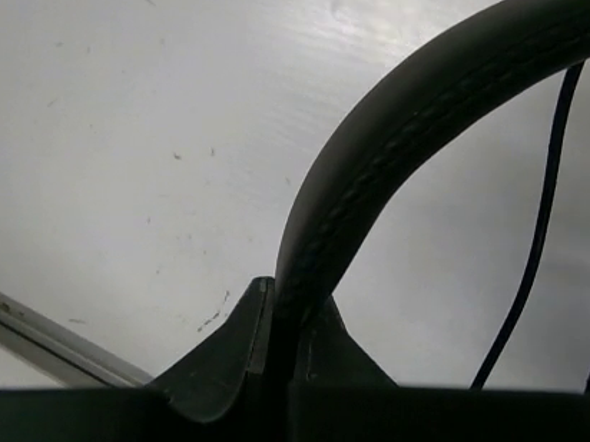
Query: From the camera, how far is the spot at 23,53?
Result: 38.4 cm
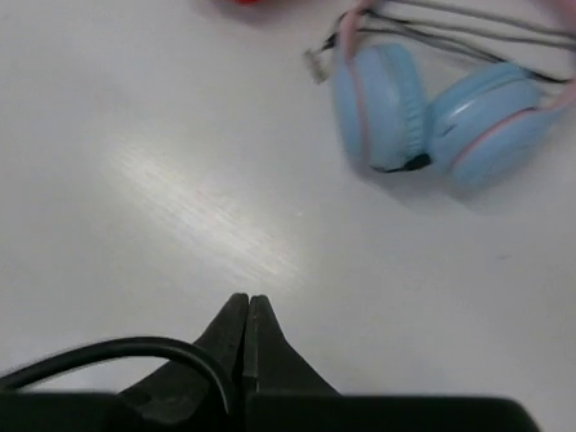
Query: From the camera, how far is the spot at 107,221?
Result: 39.9 cm
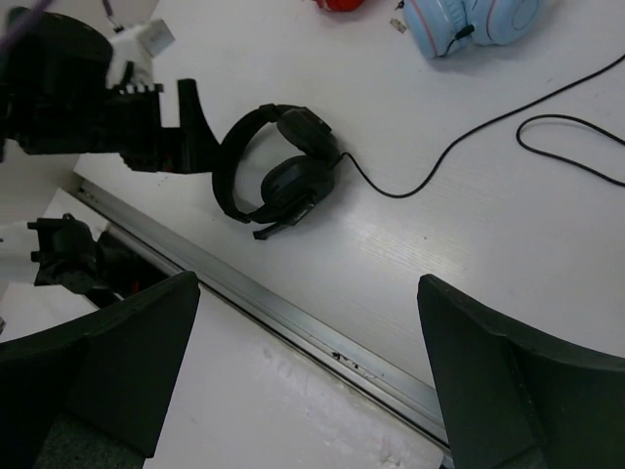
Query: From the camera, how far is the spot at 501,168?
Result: 40.0 cm
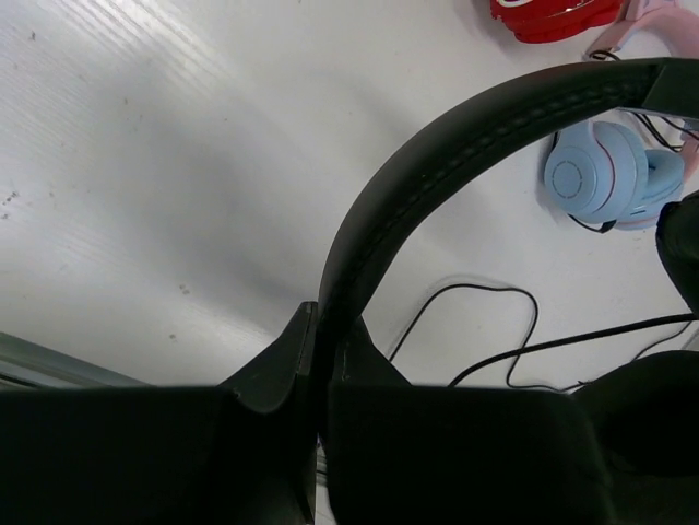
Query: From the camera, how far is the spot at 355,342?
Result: 10.6 cm
